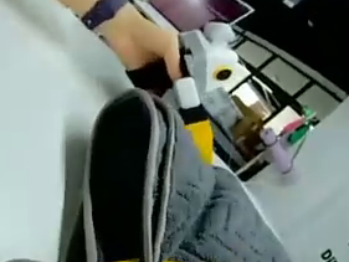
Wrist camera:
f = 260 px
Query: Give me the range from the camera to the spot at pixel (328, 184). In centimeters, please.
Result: approximately 225.3 centimeters
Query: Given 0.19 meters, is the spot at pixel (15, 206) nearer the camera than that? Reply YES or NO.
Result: YES
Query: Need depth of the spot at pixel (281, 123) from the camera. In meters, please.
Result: approximately 3.794 meters
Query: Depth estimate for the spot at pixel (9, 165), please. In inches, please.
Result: approximately 4.4 inches
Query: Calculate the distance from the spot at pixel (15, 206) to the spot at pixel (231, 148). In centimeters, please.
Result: approximately 254.5 centimeters
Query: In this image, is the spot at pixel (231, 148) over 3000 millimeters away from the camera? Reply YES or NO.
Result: NO
